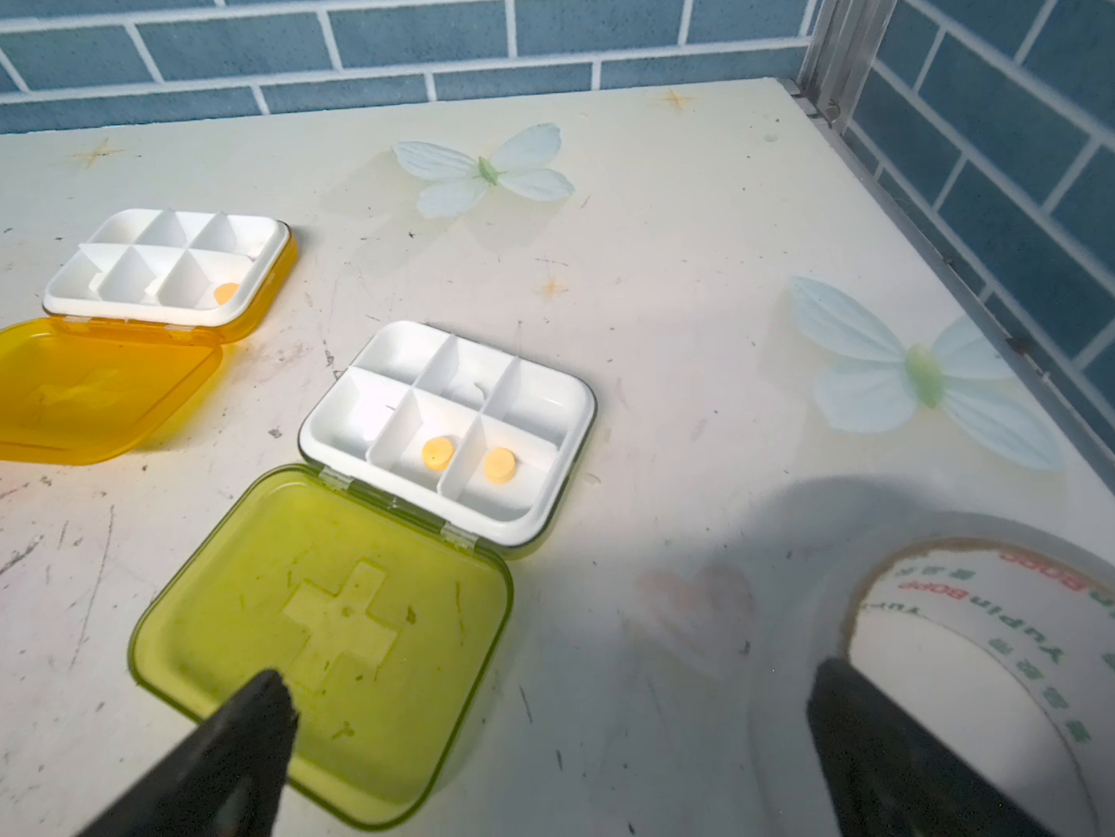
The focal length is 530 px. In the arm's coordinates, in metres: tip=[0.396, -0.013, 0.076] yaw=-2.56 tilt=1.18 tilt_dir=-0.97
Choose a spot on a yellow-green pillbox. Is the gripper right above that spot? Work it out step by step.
Yellow-green pillbox: pixel (446, 427)
Spot straight below the gripper: (545, 750)
Gap right in the image ≈ -0.035 m
Gap up in the image ≈ 0.089 m
Image right, in the arm's axes = (cos(yaw), sin(yaw)) = (cos(-2.56), sin(-2.56)) = (-0.836, -0.549)
Image up, in the arm's axes = (-sin(yaw), cos(yaw)) = (0.549, -0.836)
Move = gap right · image right + gap up · image up = -0.035 · (-0.836, -0.549) + 0.089 · (0.549, -0.836) = (0.078, -0.055) m
New position = tip + move = (0.396, -0.013) + (0.078, -0.055) = (0.474, -0.068) m
Distance to move = √(0.078² + (-0.055)²) = 0.095 m
Lined up (within 0.02 m)? 0.095 ≥ 0.02, so no
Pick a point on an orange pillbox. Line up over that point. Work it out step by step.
Orange pillbox: pixel (170, 273)
Spot straight below the gripper: (545, 750)
Gap right in the image ≈ -0.166 m
Gap up in the image ≈ 0.161 m
Image right, in the arm's axes = (cos(yaw), sin(yaw)) = (cos(-2.56), sin(-2.56)) = (-0.836, -0.549)
Image up, in the arm's axes = (-sin(yaw), cos(yaw)) = (0.549, -0.836)
Move = gap right · image right + gap up · image up = -0.166 · (-0.836, -0.549) + 0.161 · (0.549, -0.836) = (0.227, -0.043) m
New position = tip + move = (0.396, -0.013) + (0.227, -0.043) = (0.623, -0.056) m
Distance to move = √(0.227² + (-0.043)²) = 0.231 m
Lined up before the move (within 0.02 m)? 0.231 ≥ 0.02, so no
